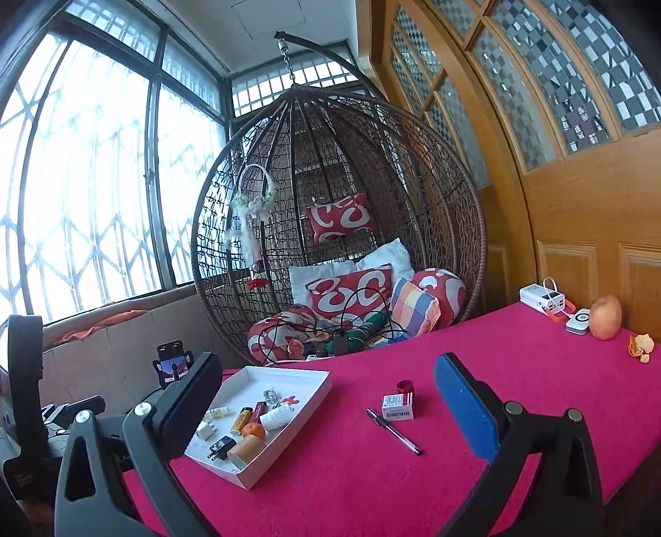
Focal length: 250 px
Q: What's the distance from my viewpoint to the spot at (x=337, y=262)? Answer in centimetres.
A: 126.1 centimetres
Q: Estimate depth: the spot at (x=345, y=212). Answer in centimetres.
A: 116.0 centimetres
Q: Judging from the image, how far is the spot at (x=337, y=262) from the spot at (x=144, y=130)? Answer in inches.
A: 48.6 inches
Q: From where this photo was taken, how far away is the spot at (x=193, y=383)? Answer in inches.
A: 3.1 inches
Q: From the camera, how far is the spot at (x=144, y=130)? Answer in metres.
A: 0.861 metres
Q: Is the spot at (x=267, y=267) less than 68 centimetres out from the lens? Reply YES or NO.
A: NO
